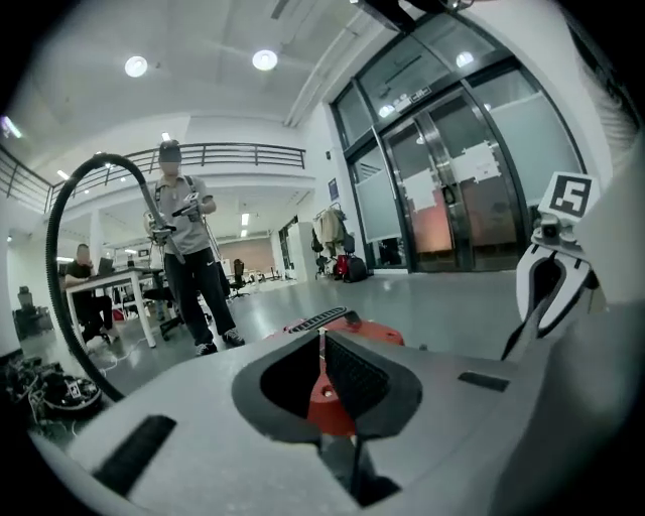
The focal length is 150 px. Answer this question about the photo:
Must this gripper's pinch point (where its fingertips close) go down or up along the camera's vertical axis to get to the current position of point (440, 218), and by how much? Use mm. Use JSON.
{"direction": "up", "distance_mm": 598}

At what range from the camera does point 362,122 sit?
103.73 inches

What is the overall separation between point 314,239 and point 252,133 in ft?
11.603

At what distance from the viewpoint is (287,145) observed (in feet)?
12.682

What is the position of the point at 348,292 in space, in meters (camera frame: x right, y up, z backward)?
(0.355, -0.506, -2.051)

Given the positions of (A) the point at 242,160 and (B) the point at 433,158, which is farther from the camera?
(A) the point at 242,160

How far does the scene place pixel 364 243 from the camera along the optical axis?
10.526 feet

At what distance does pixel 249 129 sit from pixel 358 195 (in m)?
3.643

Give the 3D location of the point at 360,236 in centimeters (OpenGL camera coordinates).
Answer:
(80.3, 42.1, -315.9)

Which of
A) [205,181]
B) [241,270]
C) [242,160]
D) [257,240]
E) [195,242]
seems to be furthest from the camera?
[257,240]

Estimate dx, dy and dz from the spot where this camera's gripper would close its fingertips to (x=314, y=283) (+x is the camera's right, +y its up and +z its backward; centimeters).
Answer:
(-16.9, -54.2, -313.4)

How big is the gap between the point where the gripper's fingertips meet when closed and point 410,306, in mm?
1371

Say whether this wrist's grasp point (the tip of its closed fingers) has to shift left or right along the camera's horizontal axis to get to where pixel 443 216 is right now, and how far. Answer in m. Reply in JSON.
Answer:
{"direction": "right", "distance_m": 1.704}

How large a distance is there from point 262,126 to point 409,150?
4.152 metres

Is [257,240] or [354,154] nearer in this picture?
[354,154]

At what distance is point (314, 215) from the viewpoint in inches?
164.50

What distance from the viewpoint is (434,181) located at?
5.805ft

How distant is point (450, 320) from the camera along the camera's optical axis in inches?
30.74

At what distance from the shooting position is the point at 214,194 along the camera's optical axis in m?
2.988

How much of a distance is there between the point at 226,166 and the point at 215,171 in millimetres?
273

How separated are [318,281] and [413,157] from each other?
3.041 metres

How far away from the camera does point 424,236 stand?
209.8cm

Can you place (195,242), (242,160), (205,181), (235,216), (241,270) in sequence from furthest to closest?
(235,216), (241,270), (242,160), (205,181), (195,242)

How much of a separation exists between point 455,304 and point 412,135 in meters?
2.481

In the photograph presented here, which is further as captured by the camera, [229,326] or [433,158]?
[433,158]

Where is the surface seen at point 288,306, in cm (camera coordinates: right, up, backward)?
(-43.3, -65.5, -188.4)

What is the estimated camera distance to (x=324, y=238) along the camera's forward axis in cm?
300.5
